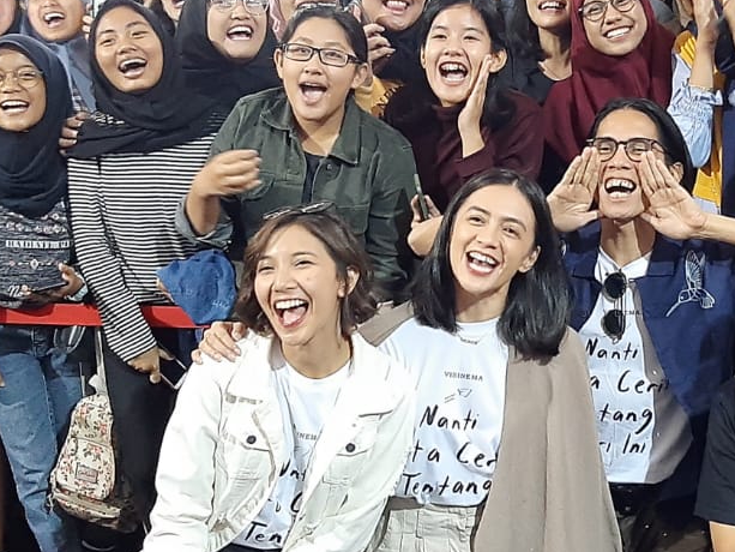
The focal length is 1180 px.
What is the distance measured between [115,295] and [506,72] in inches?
48.6

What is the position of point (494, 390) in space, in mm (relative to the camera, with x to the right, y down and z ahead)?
(284, 257, 2631)

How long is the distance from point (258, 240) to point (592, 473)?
0.90 m

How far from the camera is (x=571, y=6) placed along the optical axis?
322 centimetres

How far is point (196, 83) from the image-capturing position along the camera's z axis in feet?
11.4

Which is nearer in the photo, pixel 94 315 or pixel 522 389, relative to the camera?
pixel 522 389

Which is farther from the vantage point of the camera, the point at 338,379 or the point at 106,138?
the point at 106,138

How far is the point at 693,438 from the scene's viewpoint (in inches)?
106

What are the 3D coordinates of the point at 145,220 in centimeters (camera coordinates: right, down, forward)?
(-56, -14, 315)

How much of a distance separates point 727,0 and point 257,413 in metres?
1.53

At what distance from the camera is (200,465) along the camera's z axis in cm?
252

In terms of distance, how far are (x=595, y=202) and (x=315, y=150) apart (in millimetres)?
728

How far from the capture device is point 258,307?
2595 millimetres

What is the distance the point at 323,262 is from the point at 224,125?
731 mm

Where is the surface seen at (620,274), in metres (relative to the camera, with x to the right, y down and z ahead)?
(0.59, 0.00, 2.71)

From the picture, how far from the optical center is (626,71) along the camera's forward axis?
308cm

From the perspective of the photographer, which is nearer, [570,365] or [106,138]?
[570,365]

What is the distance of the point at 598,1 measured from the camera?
3.06 metres

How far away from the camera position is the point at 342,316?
8.51ft

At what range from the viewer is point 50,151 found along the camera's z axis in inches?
127

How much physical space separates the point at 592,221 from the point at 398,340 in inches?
20.9
